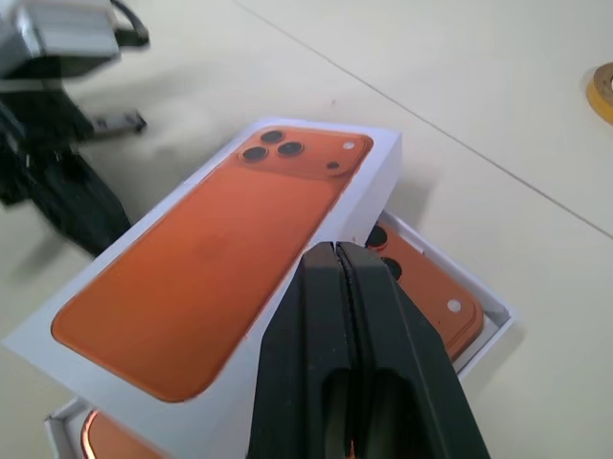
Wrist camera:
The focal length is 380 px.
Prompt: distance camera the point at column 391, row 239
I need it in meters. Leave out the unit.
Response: 0.188

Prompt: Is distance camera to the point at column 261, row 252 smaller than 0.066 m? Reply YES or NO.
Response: NO

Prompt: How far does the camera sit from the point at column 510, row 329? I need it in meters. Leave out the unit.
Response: 0.177

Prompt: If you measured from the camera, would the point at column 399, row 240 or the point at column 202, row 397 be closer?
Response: point at column 202, row 397

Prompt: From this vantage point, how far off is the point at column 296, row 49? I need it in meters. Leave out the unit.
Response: 0.367

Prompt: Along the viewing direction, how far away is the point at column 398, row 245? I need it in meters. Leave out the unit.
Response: 0.185

